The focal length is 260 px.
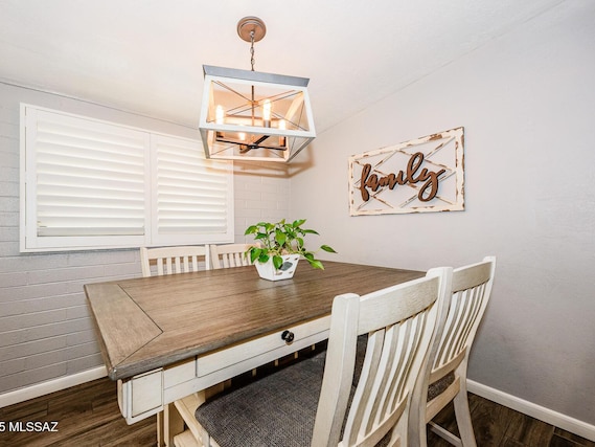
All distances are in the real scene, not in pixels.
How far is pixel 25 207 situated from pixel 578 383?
3.58 meters

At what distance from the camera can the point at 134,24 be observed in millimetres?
1445

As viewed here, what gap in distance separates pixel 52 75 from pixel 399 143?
8.41 feet

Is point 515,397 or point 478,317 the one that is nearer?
point 478,317

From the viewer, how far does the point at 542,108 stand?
152cm

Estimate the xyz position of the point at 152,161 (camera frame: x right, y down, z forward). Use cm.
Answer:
(-132, -56, 241)

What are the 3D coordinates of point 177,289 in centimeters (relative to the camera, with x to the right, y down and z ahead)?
(-59, 33, 131)

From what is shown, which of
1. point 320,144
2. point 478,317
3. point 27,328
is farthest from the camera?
point 320,144

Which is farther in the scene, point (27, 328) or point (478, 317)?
point (27, 328)

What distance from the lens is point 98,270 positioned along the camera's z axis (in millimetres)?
2145

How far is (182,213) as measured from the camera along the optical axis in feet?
8.54

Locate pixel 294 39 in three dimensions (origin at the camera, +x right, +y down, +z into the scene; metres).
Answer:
(-0.02, -1.12, 1.60)

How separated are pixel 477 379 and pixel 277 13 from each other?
2594mm

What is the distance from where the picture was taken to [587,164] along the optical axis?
1380mm

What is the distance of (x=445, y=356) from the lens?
103cm

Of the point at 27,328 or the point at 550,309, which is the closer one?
the point at 550,309

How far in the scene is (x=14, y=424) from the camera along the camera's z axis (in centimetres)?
160

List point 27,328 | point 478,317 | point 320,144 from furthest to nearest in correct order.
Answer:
point 320,144, point 27,328, point 478,317

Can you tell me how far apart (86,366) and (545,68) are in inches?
147

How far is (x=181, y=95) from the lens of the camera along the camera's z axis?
2142 mm

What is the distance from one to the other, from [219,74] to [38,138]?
5.64ft

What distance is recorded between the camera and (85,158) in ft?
6.89

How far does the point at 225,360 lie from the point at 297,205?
2.59 meters
